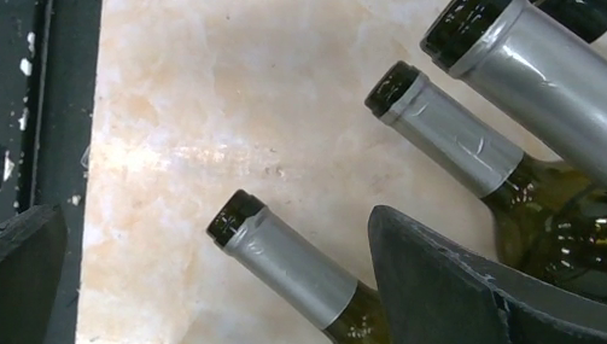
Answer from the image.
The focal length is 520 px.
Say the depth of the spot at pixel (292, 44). 30.5 cm.
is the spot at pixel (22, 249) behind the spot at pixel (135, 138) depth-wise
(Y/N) N.
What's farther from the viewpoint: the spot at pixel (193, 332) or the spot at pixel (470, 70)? The spot at pixel (193, 332).
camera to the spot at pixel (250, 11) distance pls 30.5 cm.
